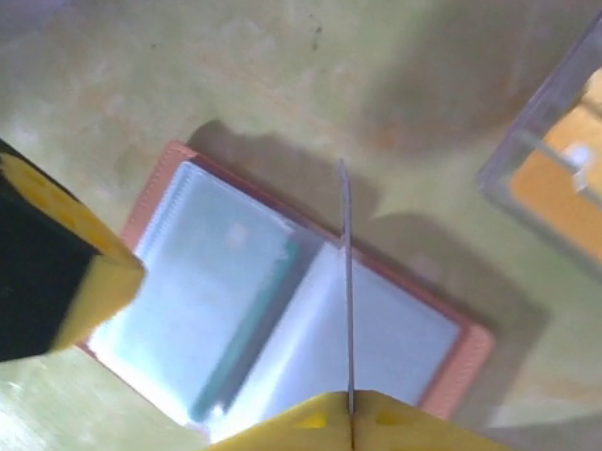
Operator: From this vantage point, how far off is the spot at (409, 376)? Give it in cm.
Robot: 19.4 cm
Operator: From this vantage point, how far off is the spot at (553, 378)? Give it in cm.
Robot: 18.7 cm
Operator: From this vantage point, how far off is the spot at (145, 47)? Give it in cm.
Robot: 24.9 cm
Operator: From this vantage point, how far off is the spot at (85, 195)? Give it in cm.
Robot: 25.7 cm
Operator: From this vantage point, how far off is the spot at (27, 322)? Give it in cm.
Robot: 15.9 cm
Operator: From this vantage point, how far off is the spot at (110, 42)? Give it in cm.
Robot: 25.6 cm
